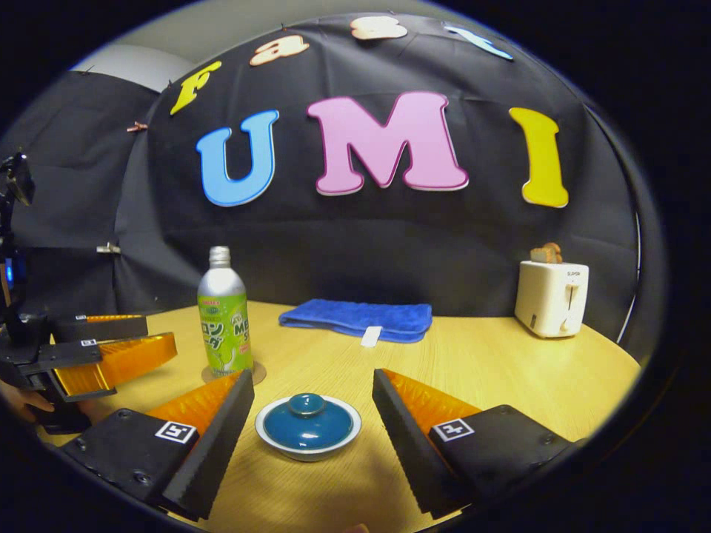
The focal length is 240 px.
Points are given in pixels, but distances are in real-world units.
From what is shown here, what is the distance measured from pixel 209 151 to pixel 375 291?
793mm

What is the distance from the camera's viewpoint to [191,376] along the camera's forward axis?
0.827 feet

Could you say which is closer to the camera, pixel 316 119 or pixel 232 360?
pixel 232 360

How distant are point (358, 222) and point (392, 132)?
28.4 cm

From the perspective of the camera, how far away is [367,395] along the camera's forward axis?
25.6 cm

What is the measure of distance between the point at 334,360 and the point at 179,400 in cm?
30.7

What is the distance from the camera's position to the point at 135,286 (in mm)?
705

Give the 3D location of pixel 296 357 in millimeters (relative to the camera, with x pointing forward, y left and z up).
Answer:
(371, 96, -177)

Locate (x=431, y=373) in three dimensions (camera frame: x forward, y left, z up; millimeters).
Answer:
(309, -120, -176)

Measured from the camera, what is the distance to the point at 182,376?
0.810 ft

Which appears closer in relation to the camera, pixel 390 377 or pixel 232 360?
pixel 390 377

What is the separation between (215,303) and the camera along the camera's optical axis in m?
0.237

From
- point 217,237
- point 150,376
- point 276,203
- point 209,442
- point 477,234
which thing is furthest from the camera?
point 217,237

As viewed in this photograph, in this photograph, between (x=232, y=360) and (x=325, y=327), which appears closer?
(x=232, y=360)

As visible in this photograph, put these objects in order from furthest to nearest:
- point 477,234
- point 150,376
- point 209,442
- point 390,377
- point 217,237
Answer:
point 217,237
point 477,234
point 150,376
point 390,377
point 209,442

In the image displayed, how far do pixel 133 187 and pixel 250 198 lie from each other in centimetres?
72.3

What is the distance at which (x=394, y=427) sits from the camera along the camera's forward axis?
0.092 meters

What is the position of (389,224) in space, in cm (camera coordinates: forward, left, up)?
(58.1, -8.6, 11.7)

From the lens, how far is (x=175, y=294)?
2.658 feet

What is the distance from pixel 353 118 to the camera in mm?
517

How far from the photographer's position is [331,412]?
0.142 m

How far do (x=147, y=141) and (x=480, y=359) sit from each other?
1.661m

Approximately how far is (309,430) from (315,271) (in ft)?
1.873
